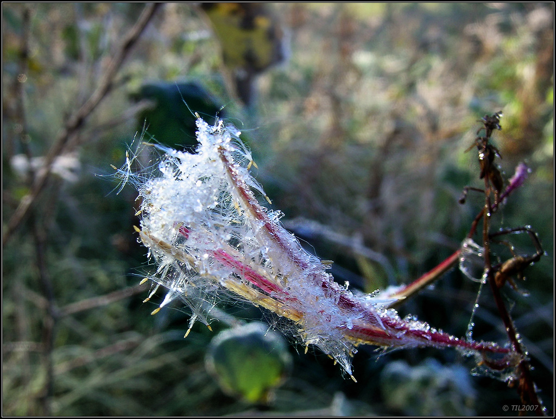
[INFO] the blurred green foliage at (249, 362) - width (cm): 2.4
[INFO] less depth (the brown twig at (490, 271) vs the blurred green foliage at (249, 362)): brown twig
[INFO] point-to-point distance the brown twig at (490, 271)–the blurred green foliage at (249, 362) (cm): 9.2
